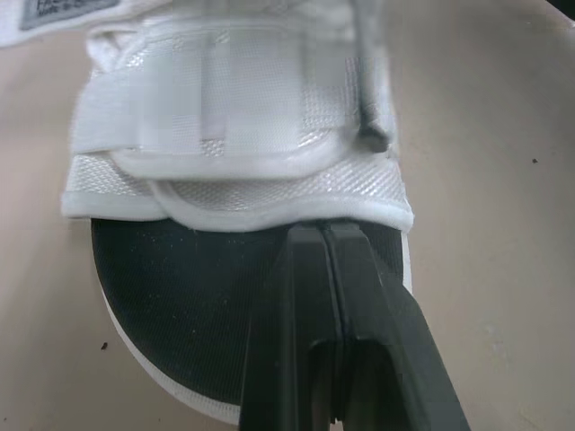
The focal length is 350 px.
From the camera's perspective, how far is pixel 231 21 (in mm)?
116

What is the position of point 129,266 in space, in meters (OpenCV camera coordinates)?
(-0.051, 0.016, 0.113)

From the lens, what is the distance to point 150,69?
0.384 feet

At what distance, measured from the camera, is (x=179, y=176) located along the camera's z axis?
0.350 feet

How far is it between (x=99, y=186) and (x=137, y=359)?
58 mm

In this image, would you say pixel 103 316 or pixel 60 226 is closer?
pixel 103 316

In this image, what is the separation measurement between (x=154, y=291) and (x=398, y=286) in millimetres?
74

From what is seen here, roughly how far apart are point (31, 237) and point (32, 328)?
1.47 inches

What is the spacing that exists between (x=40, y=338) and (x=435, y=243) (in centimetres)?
13.0

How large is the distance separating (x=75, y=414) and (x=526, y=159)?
0.569 ft

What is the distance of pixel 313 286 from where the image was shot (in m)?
0.062

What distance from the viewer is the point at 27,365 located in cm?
10.6

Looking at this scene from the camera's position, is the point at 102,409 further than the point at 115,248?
No

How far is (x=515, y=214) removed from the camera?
121 mm

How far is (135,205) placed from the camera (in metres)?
0.114

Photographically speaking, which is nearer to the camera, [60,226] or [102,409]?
[102,409]

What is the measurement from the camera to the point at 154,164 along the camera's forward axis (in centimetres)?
10.9

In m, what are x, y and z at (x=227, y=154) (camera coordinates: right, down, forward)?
(-0.017, -0.017, 0.102)

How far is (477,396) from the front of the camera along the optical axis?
89 millimetres

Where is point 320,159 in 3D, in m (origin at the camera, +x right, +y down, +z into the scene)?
(0.009, -0.016, 0.100)

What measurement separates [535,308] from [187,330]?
0.101 m
